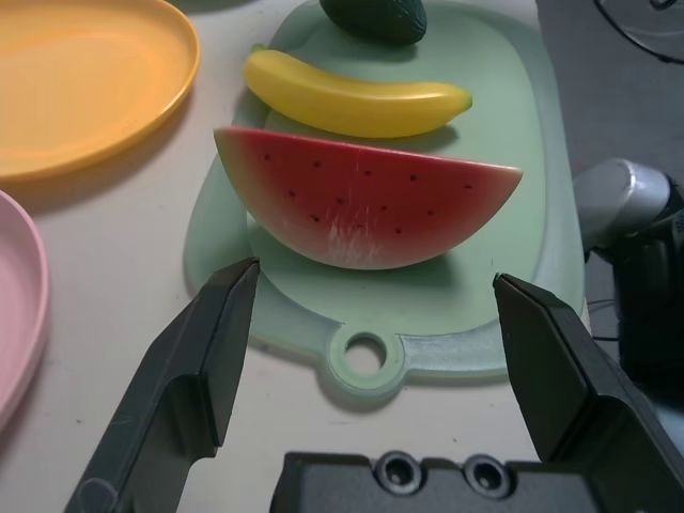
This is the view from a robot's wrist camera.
From the camera, how far is the spot at (10,130), in m? approx. 0.254 m
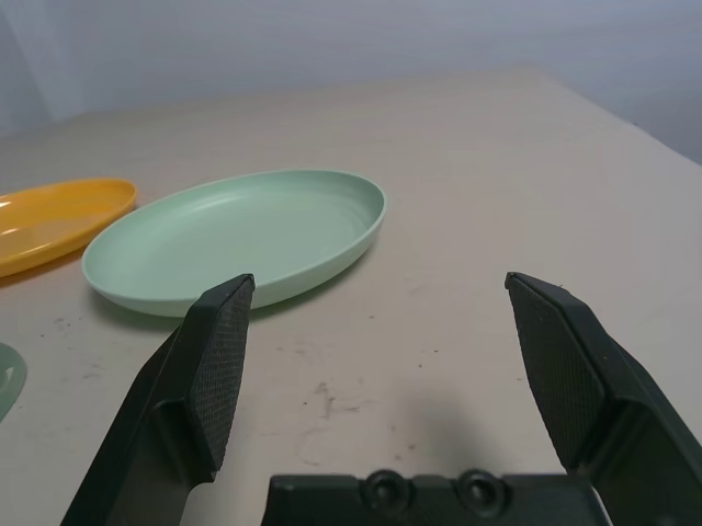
From the camera, how far is the spot at (546,460), in m? approx. 0.150 m
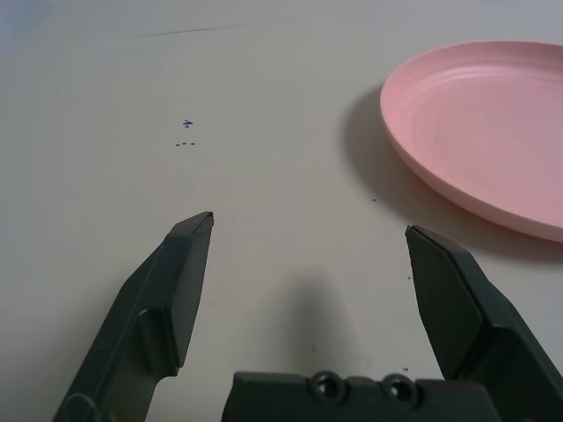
From the camera, how far is the spot at (515,336), in m? approx. 0.075 m
